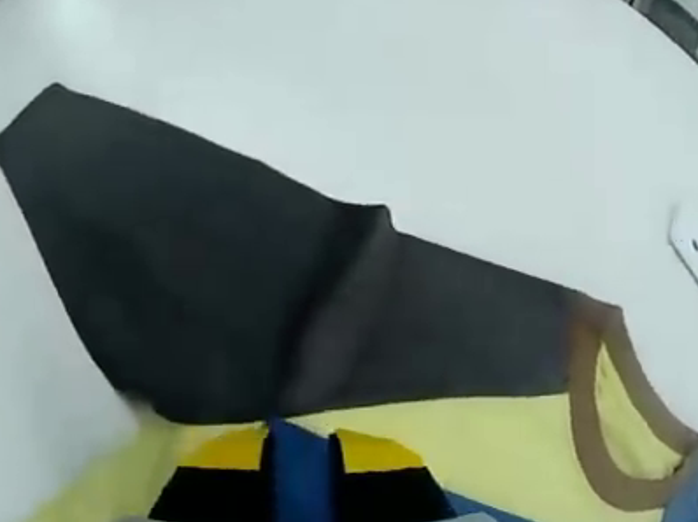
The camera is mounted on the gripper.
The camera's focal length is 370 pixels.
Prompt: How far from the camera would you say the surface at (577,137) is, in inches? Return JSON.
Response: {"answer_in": 8.7}

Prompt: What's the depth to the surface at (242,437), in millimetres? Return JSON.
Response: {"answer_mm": 97}

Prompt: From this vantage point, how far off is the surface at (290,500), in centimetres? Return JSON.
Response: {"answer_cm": 11.3}

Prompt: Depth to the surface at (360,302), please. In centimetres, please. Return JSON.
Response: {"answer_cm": 15.8}

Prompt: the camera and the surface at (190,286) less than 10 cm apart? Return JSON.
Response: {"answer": false}

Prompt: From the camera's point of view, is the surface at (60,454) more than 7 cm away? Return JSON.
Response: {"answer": true}

